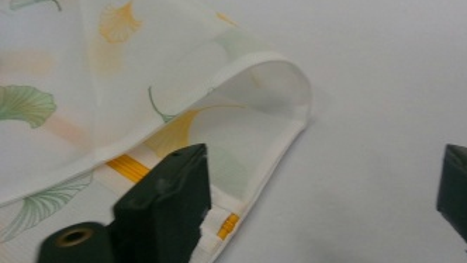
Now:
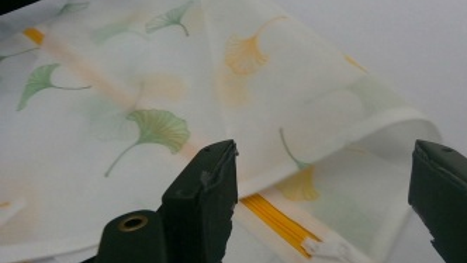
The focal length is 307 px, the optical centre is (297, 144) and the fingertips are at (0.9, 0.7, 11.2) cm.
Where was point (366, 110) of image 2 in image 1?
[229, 57]
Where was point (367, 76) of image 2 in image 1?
[235, 28]
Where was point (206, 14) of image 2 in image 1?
out of view
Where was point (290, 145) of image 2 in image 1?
[157, 101]
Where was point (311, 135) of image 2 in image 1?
[176, 88]
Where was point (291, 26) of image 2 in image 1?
out of view
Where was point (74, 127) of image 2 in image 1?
out of view
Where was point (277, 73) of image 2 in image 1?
[150, 36]
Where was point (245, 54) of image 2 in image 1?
[119, 22]
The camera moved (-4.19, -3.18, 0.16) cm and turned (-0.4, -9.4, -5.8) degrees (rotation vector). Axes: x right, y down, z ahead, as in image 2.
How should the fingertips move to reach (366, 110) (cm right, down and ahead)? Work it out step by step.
Match in image 1: (229, 57)
Lens distortion: small
Corrected for the turn = (229, 57) rotated by (0.4, 9.4, 5.8) degrees = (289, 53)
Shift in x = 289 - 366 = -77 px
Pixels from centre = 289 - 297 = -8 px
Depth = (focal length * move right - pixels from centre * move ahead) / shift = (307 * (-4.19) - (-8) * 0.16) / (-77) = (-1286.33 - (-1.28)) / (-77) = -1285.05 / (-77) = 16.7 cm
Right of the camera = (x - centre x) * depth / focal length = (366 - 297) * 16.7 / 307 = 3.8 cm
Down from the camera = (y - centre y) * depth / focal length = (110 - 144) * 16.7 / 307 = -1.8 cm
Offset = (right, down, depth) - fingertips = (3.8, -1.8, 16.7) - (0.9, 0.7, 11.2) = (2.9, -2.5, 5.5) cm
Between the fingers? no
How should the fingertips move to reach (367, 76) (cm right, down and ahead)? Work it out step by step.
Match in image 1: (235, 28)
Lens distortion: small
Corrected for the turn = (235, 28) rotated by (0.4, 9.4, 5.8) degrees = (298, 24)
Shift in x = 298 - 367 = -69 px
Pixels from centre = 298 - 297 = 1 px
Depth = (focal length * move right - pixels from centre * move ahead) / shift = (307 * (-4.19) - 1 * 0.16) / (-69) = (-1286.33 - 0.16) / (-69) = -1286.49 / (-69) = 18.6 cm
Right of the camera = (x - centre x) * depth / focal length = (367 - 297) * 18.6 / 307 = 4.2 cm
Down from the camera = (y - centre y) * depth / focal length = (76 - 144) * 18.6 / 307 = -4.1 cm
Offset = (right, down, depth) - fingertips = (4.2, -4.1, 18.6) - (0.9, 0.7, 11.2) = (3.3, -4.8, 7.4) cm
Between the fingers? no
